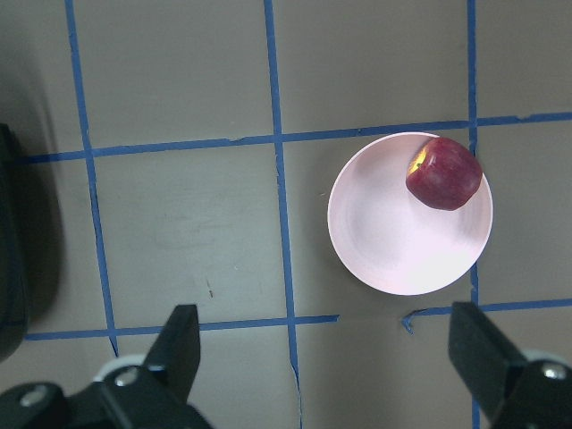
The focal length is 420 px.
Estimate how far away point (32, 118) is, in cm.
51.6
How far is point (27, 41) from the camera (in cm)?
50.4
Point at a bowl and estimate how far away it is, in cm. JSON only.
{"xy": [404, 246], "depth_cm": 52.7}
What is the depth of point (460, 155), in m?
0.446
